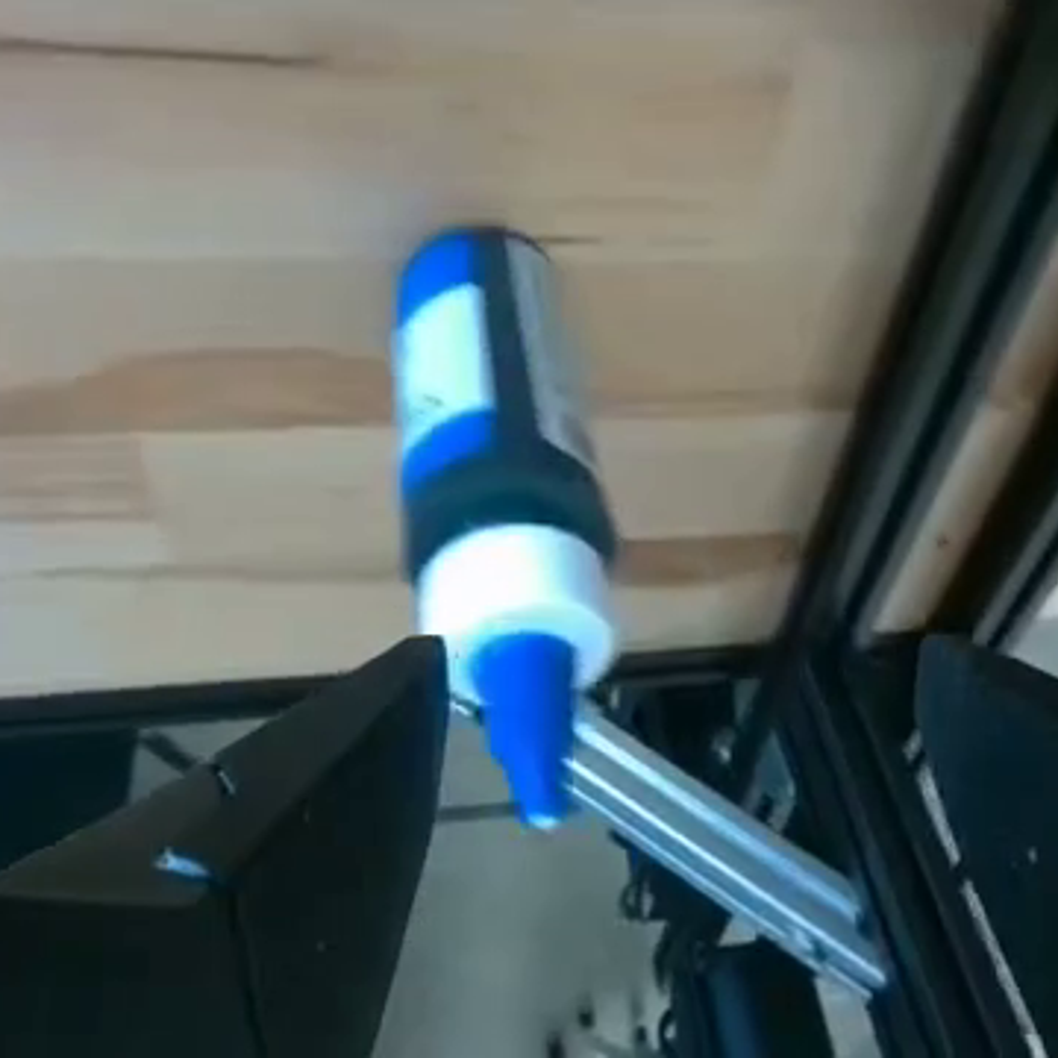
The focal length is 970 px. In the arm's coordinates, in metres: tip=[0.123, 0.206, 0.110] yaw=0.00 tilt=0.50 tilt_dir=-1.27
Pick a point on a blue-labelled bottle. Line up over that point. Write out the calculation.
Blue-labelled bottle: at (498, 486)
Where the gripper would land: (571, 166)
Gap right in the picture: about -0.021 m
Gap up in the picture: about -0.009 m
Picture right, in the arm's axes = (cos(yaw), sin(yaw)) = (cos(0.00), sin(0.00)) = (1.000, 0.000)
Picture up, in the arm's axes = (-sin(yaw), cos(yaw)) = (0.000, 1.000)
Move = gap right * picture right + gap up * picture up = -0.021 * (1.000, 0.000) + (-0.009) * (0.000, 1.000) = (-0.021, -0.009) m
Target = tip + move = (0.123, 0.206) + (-0.021, -0.009) = (0.102, 0.197) m
Distance to move = sqrt((-0.021)^2 + (-0.009)^2) = 0.023 m
Lined up to begin with (within 0.02 m)? 0.023 >= 0.02, so no
